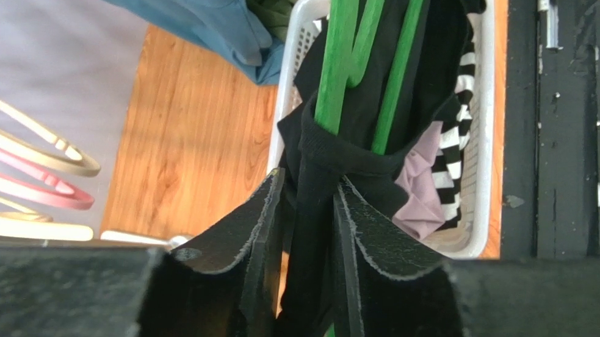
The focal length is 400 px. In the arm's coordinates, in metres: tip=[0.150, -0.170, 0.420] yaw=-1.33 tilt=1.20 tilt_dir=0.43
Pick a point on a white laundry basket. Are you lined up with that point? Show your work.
White laundry basket: at (459, 242)
Going straight down, the gripper lands at: (447, 227)
Error right in the picture ~ 0.016 m
Error up in the picture ~ -0.017 m
Picture right, in the arm's axes = (cos(yaw), sin(yaw)) = (cos(-1.33), sin(-1.33)) = (0.238, -0.971)
Picture up, in the arm's axes = (-sin(yaw), cos(yaw)) = (0.971, 0.238)
Move = error right * picture right + error up * picture up = 0.016 * (0.238, -0.971) + (-0.017) * (0.971, 0.238) = (-0.013, -0.020) m
New position = tip + move = (0.150, -0.170) + (-0.013, -0.020) = (0.137, -0.190) m
Length of the move = sqrt((-0.013)**2 + (-0.020)**2) = 0.024 m
Lined up (within 0.02 m)? 0.024 >= 0.02, so no
